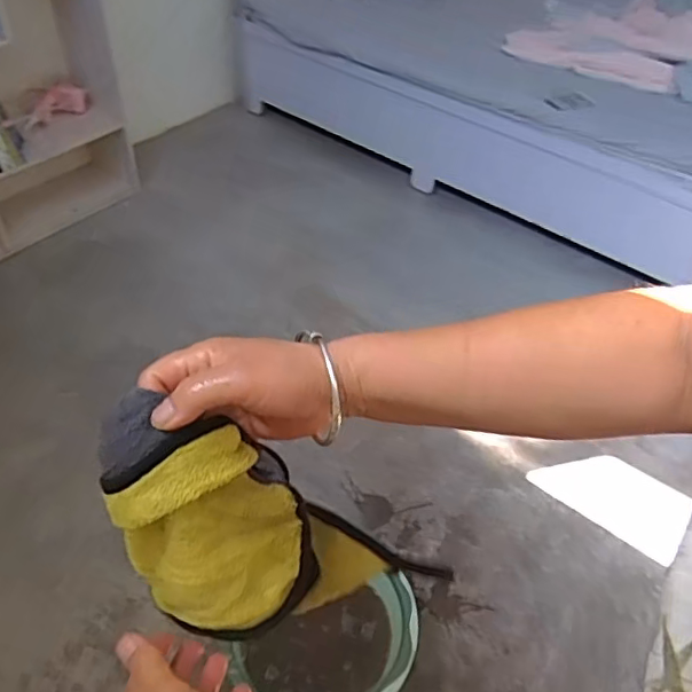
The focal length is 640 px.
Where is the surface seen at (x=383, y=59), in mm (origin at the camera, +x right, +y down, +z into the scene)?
(125, -964, 2143)

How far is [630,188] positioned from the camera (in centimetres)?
175.9

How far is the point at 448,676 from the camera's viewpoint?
49.34 inches

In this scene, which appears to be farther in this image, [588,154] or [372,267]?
[372,267]

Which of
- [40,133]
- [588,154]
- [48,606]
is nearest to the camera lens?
[48,606]

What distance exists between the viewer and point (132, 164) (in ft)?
7.399

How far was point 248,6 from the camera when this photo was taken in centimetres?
232.0

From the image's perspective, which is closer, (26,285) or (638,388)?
(638,388)

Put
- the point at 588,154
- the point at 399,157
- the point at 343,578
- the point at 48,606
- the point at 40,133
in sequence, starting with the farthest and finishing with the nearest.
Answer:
1. the point at 399,157
2. the point at 40,133
3. the point at 588,154
4. the point at 48,606
5. the point at 343,578

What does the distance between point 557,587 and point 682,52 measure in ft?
5.475

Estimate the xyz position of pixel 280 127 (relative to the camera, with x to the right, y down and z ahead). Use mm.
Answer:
(-259, -858, 2509)

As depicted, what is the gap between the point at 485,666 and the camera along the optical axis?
1270 millimetres

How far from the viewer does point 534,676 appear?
1.261 metres

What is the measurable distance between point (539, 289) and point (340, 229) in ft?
2.201

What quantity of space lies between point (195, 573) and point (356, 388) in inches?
5.61

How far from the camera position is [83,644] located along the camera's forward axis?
126.6cm

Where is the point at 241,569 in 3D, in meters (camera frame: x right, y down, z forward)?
(-0.063, 0.134, 0.382)

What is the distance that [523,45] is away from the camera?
2.080 metres

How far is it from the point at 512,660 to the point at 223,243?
1503 mm

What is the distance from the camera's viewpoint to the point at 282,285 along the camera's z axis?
1976mm

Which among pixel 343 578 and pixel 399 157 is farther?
pixel 399 157

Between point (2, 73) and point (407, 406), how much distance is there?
215.1cm

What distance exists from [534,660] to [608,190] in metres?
1.244
